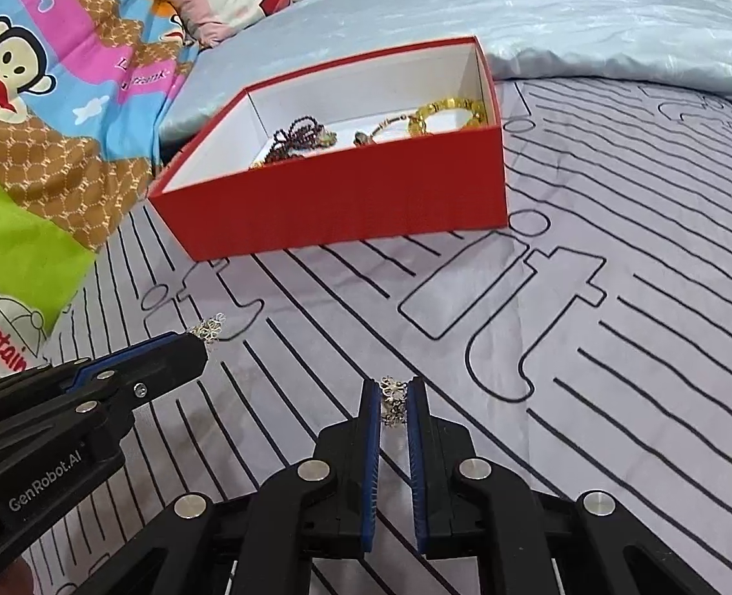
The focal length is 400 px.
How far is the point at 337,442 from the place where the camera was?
0.09 metres

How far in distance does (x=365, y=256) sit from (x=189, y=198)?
0.12 m

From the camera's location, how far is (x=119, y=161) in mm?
456

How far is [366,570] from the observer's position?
13.1cm

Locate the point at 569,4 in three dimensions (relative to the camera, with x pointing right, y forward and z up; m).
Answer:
(0.284, 0.404, 0.425)

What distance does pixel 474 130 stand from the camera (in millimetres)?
173

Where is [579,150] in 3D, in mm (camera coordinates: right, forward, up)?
(150, 241, 105)

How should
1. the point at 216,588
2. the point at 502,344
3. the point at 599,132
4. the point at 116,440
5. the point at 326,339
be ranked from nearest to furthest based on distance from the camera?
the point at 216,588
the point at 116,440
the point at 502,344
the point at 326,339
the point at 599,132

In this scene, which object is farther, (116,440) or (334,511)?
(116,440)

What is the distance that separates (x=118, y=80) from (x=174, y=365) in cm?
61.6

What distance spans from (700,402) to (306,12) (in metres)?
0.91

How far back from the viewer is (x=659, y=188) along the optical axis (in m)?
0.20

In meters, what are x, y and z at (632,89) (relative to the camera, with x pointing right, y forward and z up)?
(0.250, 0.280, 0.199)

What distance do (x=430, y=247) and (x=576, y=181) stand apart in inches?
4.25

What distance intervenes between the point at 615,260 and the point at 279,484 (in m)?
0.19

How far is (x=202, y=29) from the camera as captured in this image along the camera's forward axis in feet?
2.41

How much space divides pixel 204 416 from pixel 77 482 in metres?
0.14

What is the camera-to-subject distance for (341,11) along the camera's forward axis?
607 mm

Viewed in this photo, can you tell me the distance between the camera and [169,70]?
540mm

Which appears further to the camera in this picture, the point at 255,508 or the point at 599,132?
the point at 599,132

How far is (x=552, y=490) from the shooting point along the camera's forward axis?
12.9 centimetres

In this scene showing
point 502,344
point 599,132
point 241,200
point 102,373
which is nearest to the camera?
point 102,373

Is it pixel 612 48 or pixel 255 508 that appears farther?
pixel 612 48
